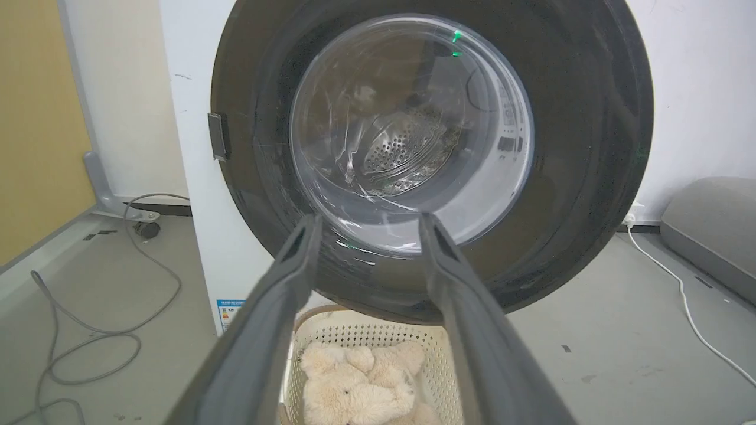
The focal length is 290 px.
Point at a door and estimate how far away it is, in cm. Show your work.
Position in the image: (591, 147)
Opposite edges: (218, 162), (647, 162)
Span in pixels = 647 - 218 = 429 px
Real span ≈ 48.9 cm
Distance = focal length · real span / span in pixels = 290 · 48.9 / 429 = 33.1 cm
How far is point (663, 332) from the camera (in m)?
0.79
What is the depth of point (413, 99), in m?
0.45
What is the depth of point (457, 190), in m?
0.50
